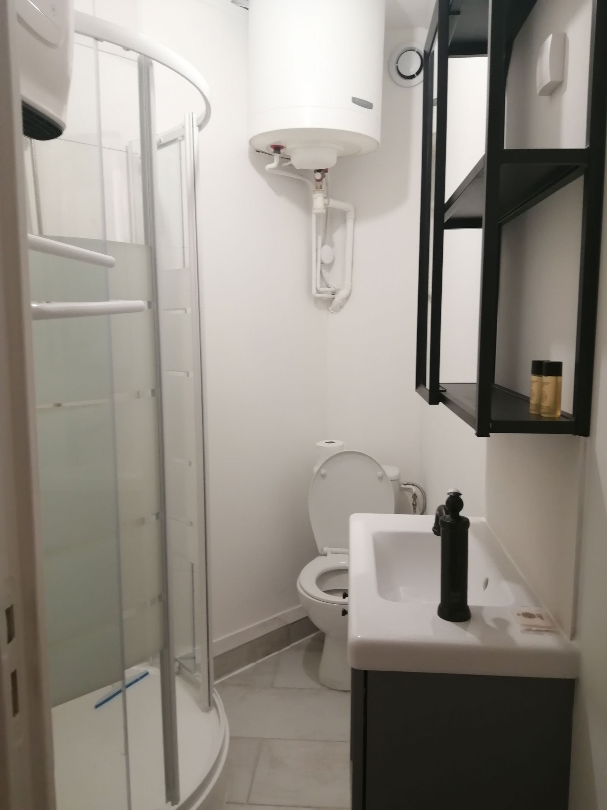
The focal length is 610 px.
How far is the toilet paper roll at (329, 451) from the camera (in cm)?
254.1
